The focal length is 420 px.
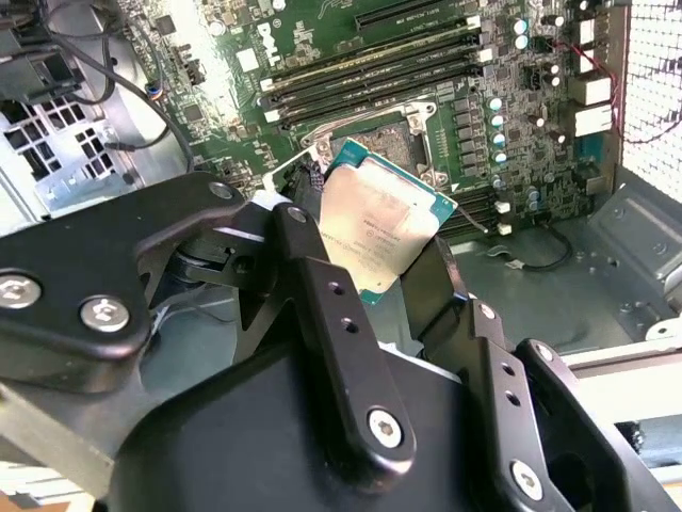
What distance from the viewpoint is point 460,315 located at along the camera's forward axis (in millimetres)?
124

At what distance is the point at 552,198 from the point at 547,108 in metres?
0.075

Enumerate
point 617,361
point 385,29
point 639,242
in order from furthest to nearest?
point 385,29, point 639,242, point 617,361

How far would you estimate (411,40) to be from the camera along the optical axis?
0.282 m

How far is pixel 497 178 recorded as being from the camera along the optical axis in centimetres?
33.1

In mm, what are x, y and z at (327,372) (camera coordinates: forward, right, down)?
(71, -2, 20)

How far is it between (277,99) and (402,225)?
18.7 centimetres

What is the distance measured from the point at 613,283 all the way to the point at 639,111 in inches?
4.19

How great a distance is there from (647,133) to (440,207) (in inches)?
7.47

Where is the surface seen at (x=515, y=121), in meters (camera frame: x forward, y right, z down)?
(0.309, 0.129, -0.097)

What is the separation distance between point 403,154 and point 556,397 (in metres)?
0.246

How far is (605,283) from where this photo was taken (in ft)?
0.901

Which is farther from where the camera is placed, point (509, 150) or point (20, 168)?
point (509, 150)

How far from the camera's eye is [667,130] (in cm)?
23.1

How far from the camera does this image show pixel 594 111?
276mm

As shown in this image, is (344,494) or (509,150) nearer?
(344,494)

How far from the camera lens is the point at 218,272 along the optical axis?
4.19 inches

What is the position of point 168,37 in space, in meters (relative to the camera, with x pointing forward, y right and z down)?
(0.287, -0.117, -0.147)

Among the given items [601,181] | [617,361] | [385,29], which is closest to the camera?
[617,361]

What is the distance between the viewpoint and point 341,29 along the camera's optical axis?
0.281 metres

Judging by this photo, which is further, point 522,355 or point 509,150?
point 509,150

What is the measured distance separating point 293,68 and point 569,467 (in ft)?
0.921

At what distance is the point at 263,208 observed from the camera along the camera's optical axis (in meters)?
0.121
